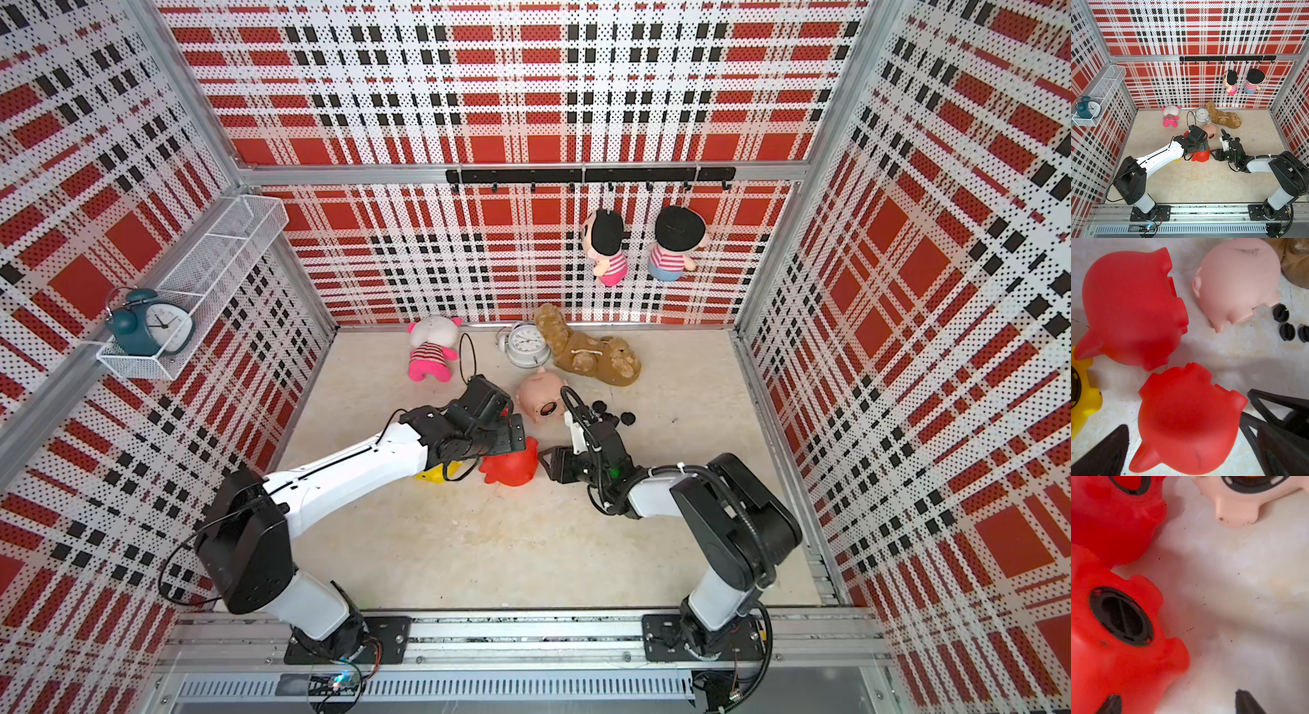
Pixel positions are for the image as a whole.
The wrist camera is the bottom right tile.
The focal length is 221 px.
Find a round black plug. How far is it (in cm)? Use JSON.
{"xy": [1121, 616], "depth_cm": 12.0}
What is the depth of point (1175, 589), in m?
0.187
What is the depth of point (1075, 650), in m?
0.098
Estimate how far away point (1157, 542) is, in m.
0.217
